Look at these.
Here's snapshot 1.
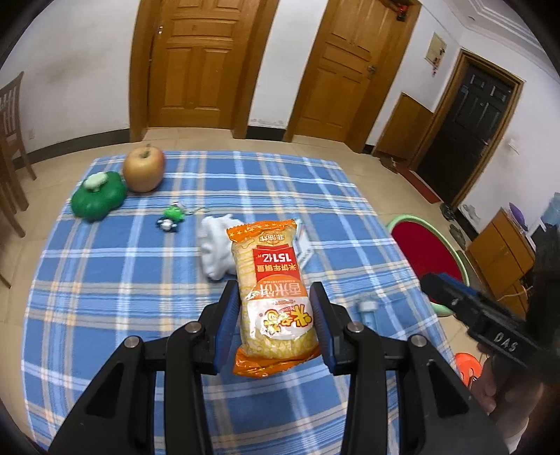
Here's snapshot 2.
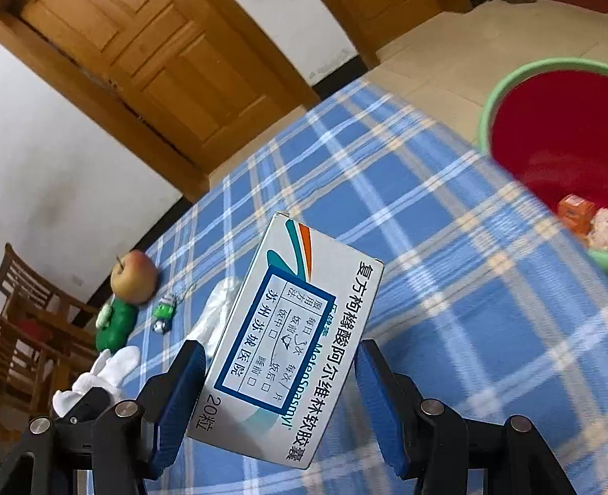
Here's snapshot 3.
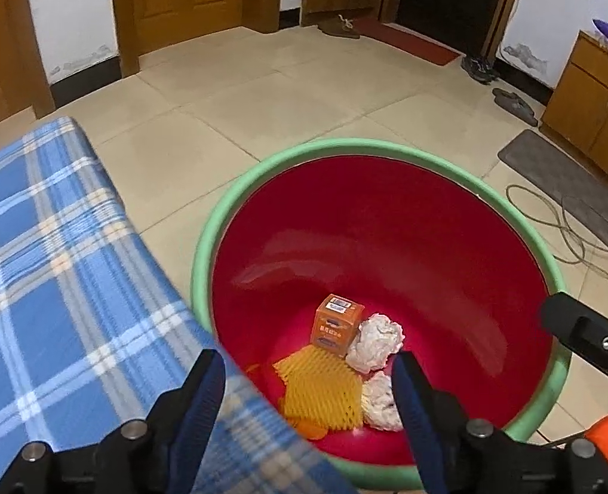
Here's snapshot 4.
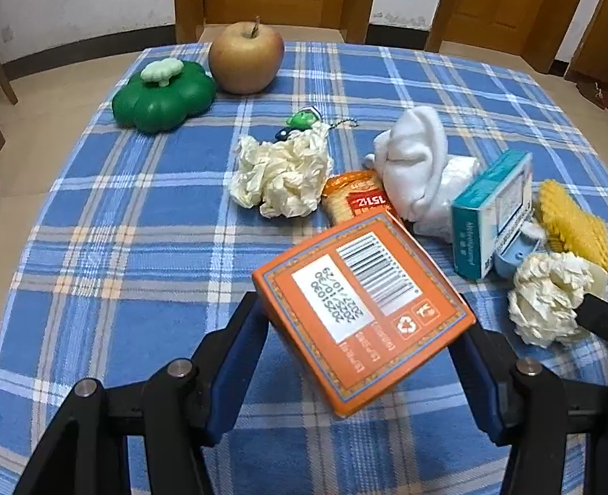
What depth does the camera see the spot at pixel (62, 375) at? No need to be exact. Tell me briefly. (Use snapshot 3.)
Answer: Roughly 0.14 m.
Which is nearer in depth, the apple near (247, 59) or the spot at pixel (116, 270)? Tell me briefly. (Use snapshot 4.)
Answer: Looks like the spot at pixel (116, 270).
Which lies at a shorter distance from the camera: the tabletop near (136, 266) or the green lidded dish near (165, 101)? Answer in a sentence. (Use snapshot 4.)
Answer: The tabletop is nearer.
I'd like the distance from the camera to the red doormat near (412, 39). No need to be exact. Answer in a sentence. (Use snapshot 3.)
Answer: That's 2.14 m.
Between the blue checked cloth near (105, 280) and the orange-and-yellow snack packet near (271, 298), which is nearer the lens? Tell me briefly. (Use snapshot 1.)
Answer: Looks like the orange-and-yellow snack packet.
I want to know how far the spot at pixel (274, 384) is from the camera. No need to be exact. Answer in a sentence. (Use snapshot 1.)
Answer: The depth is 0.15 m.
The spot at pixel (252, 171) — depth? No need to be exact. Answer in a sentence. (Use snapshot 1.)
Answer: It's about 0.37 m away.
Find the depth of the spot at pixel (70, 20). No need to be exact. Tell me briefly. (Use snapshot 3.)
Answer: About 1.08 m.
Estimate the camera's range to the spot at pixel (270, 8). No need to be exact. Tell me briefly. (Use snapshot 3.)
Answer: Roughly 1.80 m from the viewpoint.
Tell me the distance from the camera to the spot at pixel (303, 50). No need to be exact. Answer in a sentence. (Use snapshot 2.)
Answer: It's 1.48 m away.
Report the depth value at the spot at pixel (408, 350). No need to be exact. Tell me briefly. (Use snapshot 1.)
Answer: Approximately 0.06 m.
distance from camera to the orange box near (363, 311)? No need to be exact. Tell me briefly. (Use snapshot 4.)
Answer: Estimated at 0.09 m.
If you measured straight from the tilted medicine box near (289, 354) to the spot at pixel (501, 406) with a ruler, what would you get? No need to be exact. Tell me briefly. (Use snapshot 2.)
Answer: roughly 0.11 m
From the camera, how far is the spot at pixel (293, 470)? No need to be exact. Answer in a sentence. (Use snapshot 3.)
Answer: I'd estimate 0.13 m.
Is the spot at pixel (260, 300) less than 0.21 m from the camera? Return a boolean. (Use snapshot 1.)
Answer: true
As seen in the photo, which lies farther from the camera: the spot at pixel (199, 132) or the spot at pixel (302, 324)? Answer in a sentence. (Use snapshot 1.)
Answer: The spot at pixel (199, 132) lies farther out.
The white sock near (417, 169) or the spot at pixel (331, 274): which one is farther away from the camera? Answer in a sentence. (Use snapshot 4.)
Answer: The white sock near (417, 169) is farther.
